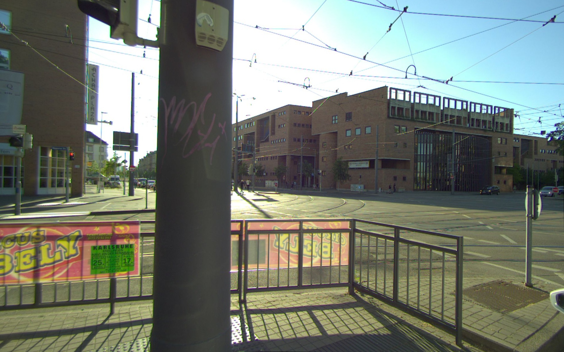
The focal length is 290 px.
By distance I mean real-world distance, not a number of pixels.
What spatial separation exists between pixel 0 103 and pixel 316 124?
197 ft

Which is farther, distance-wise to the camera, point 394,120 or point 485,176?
point 485,176

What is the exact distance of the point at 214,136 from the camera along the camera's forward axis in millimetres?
1818

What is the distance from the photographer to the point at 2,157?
70.1ft

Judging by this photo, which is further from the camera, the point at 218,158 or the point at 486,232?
the point at 486,232

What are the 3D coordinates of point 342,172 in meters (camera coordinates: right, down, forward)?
(11.72, -1.03, 58.51)

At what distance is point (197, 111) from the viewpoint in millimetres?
1687

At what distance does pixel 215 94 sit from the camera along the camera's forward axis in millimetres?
1804

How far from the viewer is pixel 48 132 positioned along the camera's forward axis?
881 inches

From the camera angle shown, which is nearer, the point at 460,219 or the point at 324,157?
the point at 460,219

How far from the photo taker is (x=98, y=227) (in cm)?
864

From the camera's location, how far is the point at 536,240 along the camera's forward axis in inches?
313

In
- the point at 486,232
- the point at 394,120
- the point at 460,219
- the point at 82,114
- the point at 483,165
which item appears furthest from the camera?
the point at 483,165

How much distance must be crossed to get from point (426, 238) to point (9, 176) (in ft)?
112

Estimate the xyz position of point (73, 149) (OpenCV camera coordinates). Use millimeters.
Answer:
(-16829, -2202, 23127)

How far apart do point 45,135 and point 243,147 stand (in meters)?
22.2

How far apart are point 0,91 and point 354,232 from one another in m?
22.4

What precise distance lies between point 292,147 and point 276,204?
6015 centimetres

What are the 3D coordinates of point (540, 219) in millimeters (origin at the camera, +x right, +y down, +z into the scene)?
(11548, 1783, 13048)

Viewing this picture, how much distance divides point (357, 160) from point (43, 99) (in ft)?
172

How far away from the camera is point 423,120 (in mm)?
61661

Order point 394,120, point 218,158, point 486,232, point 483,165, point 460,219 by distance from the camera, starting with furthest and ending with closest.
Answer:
point 483,165 > point 394,120 > point 460,219 > point 486,232 > point 218,158

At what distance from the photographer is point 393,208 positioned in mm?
16419
